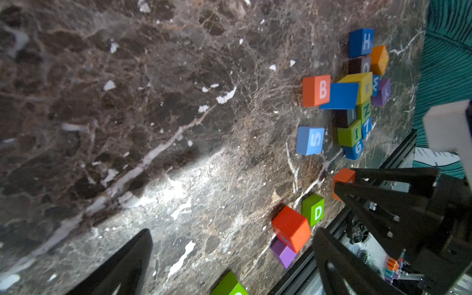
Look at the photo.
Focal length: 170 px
Operator: By how much should the gripper move forward to bring its tips level with the orange block at (290, 225)?
A: 63 mm B: 103 mm
Robot: A: 63 mm
Operator: How far do the fingertips need to slide left or right to match up with the orange block at (290, 225)?
A: left: 65 mm B: right: 65 mm
Robot: B: right: 65 mm
